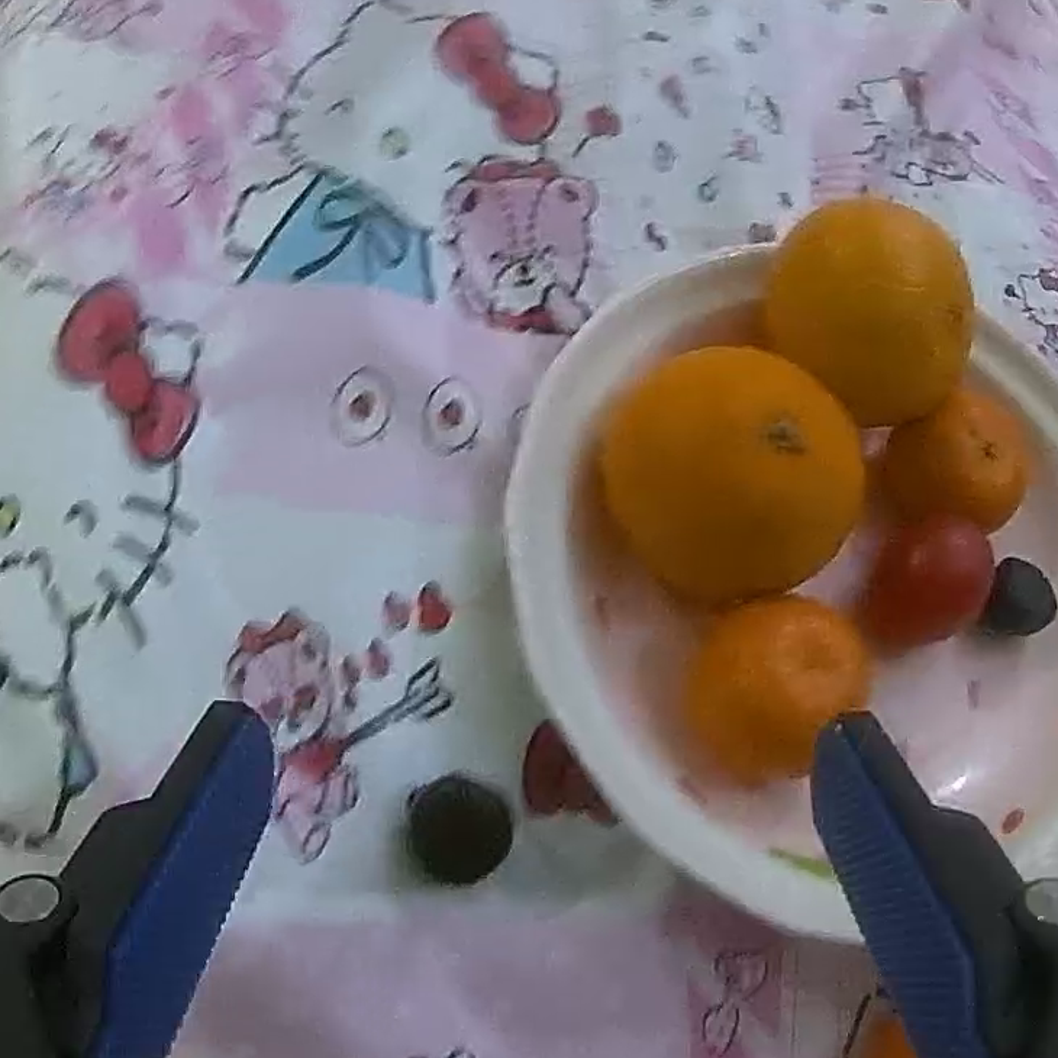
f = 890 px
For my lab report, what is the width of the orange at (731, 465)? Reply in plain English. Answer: For the orange at (731, 465), the width is 2.4 inches.
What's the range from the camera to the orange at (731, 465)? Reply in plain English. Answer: The photo places the orange at (731, 465) at a depth of 7.5 inches.
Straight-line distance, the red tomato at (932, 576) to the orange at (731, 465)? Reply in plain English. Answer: From the red tomato at (932, 576) to the orange at (731, 465) it is 2.8 inches.
